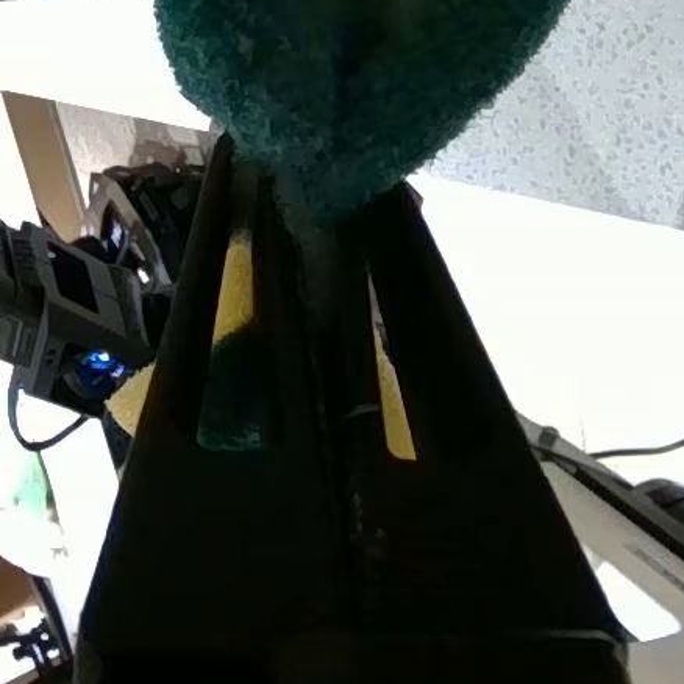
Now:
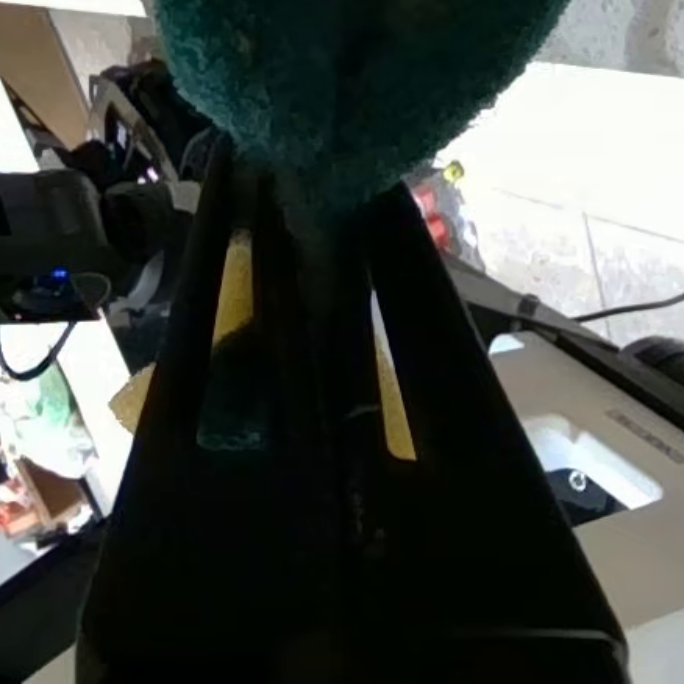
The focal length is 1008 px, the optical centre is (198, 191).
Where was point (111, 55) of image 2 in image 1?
[113, 155]
